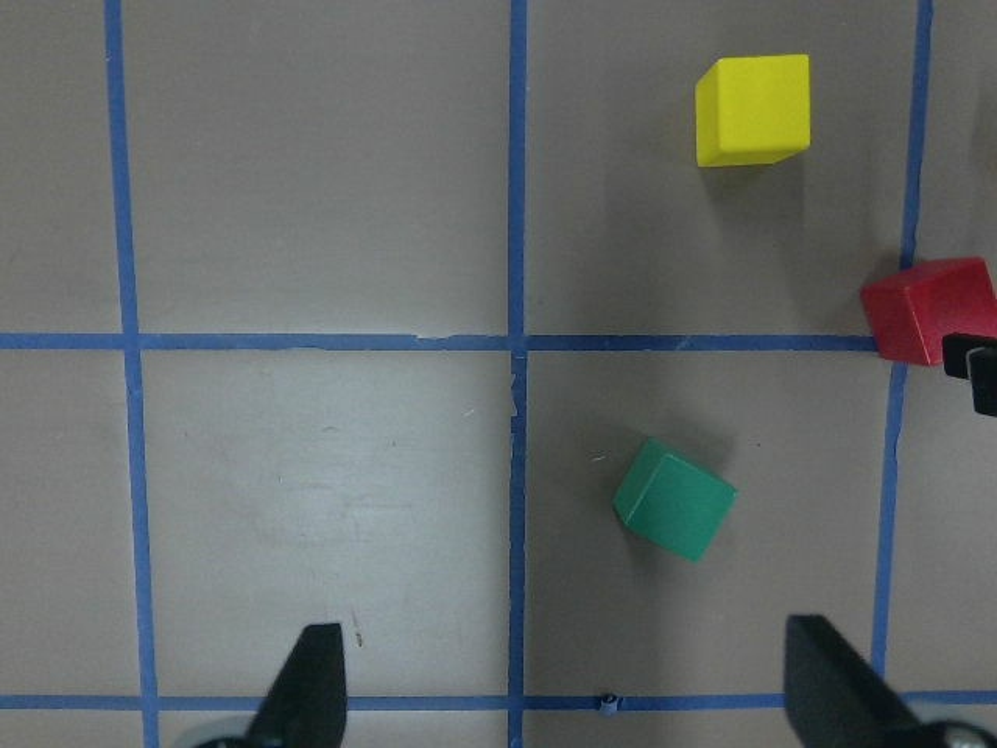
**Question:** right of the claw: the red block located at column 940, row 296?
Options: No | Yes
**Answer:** Yes

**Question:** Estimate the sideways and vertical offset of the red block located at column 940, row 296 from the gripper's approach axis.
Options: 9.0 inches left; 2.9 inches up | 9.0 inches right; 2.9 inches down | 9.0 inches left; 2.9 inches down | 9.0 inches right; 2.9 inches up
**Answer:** 9.0 inches right; 2.9 inches up

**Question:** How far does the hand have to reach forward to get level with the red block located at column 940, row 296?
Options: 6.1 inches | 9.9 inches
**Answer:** 9.9 inches

